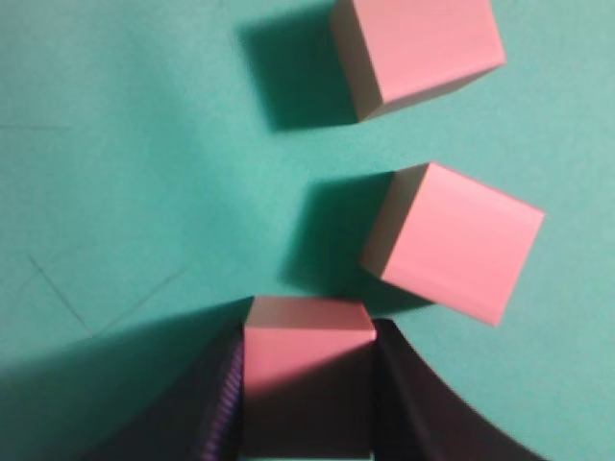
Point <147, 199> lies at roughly 13.3 cm from the camera.
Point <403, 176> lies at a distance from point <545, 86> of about 5.3 cm.
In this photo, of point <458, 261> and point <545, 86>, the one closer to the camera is point <458, 261>.
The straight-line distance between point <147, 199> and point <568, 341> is 13.3 cm.
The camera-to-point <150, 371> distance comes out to 13.6 cm.
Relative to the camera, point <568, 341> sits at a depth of 14.6 cm.
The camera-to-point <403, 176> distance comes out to 12.9 cm.
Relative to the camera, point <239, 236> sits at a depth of 13.6 cm.
